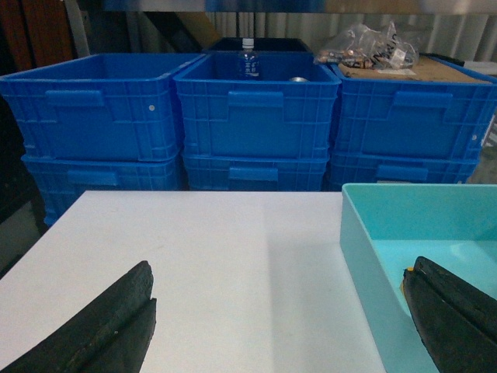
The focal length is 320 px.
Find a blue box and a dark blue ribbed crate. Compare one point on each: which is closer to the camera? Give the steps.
Blue box: at (101, 106), depth ~ 56.8 cm
Dark blue ribbed crate: at (210, 174), depth ~ 68.0 cm
Depths: 56.8 < 68.0
Closer: blue box
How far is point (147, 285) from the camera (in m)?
0.10
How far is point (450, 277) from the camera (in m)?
0.09
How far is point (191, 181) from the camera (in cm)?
69.9
